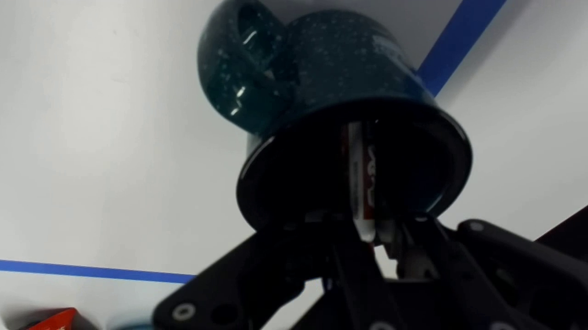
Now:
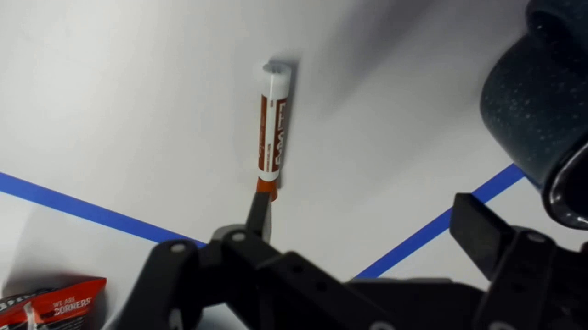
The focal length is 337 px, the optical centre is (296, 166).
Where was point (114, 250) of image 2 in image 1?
[62, 287]
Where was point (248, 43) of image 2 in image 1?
[9, 110]
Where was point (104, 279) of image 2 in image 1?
[73, 309]
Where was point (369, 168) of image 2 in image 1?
[224, 179]
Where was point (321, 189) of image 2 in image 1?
[193, 207]
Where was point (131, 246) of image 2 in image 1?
[71, 282]
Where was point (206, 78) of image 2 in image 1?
[2, 148]
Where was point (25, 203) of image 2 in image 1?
out of view
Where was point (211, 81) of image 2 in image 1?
[9, 149]
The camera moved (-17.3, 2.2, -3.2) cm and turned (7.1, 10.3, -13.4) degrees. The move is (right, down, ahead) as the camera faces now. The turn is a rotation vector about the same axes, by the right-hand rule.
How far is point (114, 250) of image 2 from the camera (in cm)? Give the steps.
Match in image 1: (62, 287)
Lens distortion: small
Without the rotation = (62, 287) rotated by (-7.1, -10.3, 13.4) degrees = (-91, 282)
Parallax in x = -91 − 114 = -205 px
Pixels from centre = -91 − 296 = -387 px
Depth = (focal length × move right − pixels from centre × move ahead) ÷ parallax = (337 × (-17.3) − (-387) × (-3.2)) ÷ (-205) = (-5830.1 − 1238.4) ÷ (-205) = -7068.5 ÷ (-205) = 34.5 cm
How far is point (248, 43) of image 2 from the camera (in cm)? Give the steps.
Match in image 1: (9, 110)
Lens distortion: small
Without the rotation = (9, 110) rotated by (-7.1, -10.3, 13.4) degrees = (-83, 63)
Parallax in x = -83 − 248 = -331 px
Pixels from centre = -83 − 296 = -379 px
Depth = (focal length × move right − pixels from centre × move ahead) ÷ parallax = (337 × (-17.3) − (-379) × (-3.2)) ÷ (-331) = (-5830.1 − 1212.8) ÷ (-331) = -7042.9 ÷ (-331) = 21.3 cm
